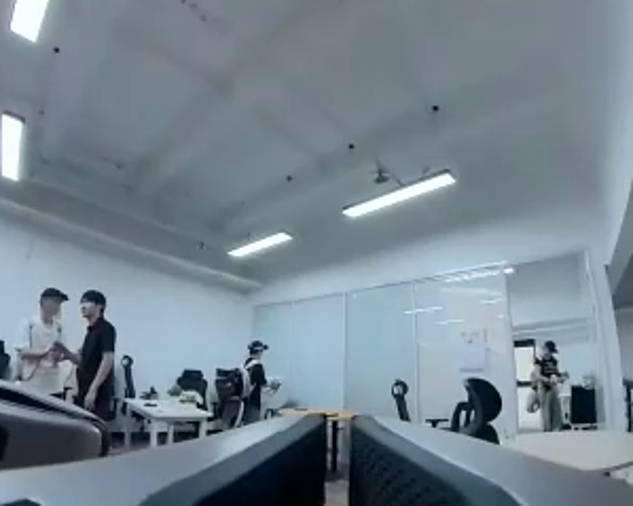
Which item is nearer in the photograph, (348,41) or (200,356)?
(348,41)

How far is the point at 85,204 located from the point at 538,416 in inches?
298.46

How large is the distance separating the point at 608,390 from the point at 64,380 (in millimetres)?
6239

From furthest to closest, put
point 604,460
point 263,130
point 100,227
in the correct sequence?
1. point 100,227
2. point 263,130
3. point 604,460

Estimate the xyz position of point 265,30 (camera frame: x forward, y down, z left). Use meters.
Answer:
(2.400, -1.855, 0.451)

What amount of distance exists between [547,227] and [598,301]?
966 millimetres

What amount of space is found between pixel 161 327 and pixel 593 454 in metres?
5.41

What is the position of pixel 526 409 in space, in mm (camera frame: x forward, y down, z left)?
(4261, 2573, -3408)

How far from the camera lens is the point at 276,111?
10.729ft

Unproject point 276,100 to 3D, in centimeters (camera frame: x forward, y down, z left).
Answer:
(313.8, -156.1, 42.7)

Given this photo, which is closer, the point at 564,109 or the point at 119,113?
the point at 564,109

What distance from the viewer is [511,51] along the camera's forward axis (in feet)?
7.18

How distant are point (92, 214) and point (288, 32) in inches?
142.36

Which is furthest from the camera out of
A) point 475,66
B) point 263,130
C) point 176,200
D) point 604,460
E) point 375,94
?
point 176,200

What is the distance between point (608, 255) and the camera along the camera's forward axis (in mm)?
2371

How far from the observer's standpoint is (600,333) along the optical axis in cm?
233.5

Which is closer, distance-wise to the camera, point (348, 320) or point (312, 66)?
point (312, 66)

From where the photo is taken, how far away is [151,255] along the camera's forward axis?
4604 millimetres

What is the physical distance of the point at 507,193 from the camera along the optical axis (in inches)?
133.50

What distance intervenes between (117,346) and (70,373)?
0.81 meters

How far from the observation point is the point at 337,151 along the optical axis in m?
3.77

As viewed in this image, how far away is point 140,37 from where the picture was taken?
2410 mm

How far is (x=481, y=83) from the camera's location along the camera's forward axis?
2.56 meters
